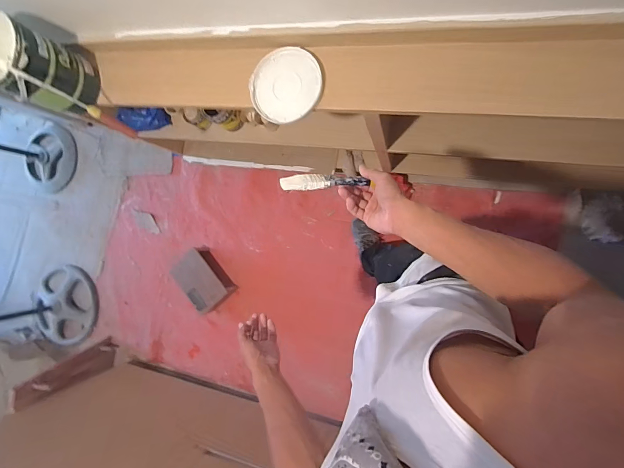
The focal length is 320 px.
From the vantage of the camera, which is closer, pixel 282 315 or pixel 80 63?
pixel 80 63

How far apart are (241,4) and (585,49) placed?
3.911ft

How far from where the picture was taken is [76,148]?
6.605 feet

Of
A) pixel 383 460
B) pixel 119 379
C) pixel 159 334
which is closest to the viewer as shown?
pixel 383 460

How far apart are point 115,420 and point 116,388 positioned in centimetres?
13.7

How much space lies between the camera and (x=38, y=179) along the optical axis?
2057 mm

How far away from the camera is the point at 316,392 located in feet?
4.793

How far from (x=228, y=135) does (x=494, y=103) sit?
1099 mm

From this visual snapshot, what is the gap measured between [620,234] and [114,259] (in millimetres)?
2501

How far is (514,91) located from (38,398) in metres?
2.319

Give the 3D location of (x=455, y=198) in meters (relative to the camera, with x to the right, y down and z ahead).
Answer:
(0.646, -0.159, 1.459)

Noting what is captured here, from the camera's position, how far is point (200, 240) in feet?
5.866

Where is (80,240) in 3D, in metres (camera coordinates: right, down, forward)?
(-1.408, 0.042, 1.983)

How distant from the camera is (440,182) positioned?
4.759 ft

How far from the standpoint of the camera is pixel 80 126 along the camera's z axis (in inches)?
78.11

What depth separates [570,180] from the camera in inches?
52.00

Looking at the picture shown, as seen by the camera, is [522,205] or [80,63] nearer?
[80,63]

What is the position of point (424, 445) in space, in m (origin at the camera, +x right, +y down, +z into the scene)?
(0.074, 0.140, 0.215)

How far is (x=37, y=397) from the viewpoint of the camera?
134.7cm

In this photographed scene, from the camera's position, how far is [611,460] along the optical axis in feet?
0.454

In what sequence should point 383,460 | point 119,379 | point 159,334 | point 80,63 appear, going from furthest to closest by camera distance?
point 159,334, point 119,379, point 80,63, point 383,460

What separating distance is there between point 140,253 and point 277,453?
64.42 inches

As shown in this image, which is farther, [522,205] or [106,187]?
[106,187]
